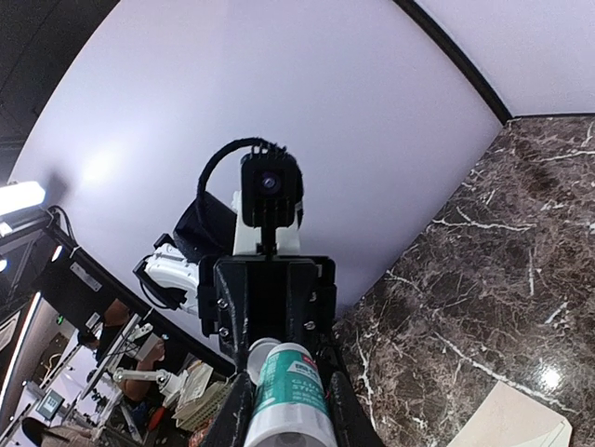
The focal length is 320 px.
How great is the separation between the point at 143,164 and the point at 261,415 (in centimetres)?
71.2

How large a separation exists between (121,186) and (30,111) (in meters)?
2.727

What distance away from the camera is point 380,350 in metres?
0.547

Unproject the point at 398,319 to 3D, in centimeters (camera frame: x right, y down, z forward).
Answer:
(20.9, 18.2, 56.7)

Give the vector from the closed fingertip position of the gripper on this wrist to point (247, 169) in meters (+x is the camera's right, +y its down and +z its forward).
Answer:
(-0.026, -0.086, 0.103)

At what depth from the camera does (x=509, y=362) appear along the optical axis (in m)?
0.314

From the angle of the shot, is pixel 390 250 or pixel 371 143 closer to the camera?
pixel 371 143

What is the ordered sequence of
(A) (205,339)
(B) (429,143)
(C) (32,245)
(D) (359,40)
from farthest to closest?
1. (C) (32,245)
2. (A) (205,339)
3. (B) (429,143)
4. (D) (359,40)

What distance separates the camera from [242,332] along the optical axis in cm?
16.0

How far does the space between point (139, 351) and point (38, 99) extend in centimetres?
281.2

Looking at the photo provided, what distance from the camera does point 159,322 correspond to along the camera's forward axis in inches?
29.33

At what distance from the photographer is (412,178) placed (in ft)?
2.342

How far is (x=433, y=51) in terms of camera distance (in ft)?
2.176

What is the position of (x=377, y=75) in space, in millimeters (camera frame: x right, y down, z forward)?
(206, -342, 664)

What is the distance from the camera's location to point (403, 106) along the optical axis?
68.3 cm

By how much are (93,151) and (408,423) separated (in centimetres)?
83.7

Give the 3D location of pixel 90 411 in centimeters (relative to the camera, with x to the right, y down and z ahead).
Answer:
(-208.3, 195.9, 250.4)

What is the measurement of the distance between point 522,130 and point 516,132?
0.064ft

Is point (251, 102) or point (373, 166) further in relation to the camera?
point (373, 166)

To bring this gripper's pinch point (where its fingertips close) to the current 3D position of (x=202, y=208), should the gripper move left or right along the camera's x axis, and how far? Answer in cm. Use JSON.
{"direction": "left", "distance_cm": 8.2}

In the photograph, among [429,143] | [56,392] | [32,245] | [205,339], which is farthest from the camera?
[32,245]

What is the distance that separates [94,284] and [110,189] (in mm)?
340

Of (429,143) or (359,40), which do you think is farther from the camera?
(429,143)

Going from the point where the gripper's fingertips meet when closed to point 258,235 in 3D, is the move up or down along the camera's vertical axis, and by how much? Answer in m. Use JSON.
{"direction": "up", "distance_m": 0.044}

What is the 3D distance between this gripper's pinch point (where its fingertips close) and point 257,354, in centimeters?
6.1

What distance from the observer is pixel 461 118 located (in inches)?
27.50

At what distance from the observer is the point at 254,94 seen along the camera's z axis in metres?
0.655
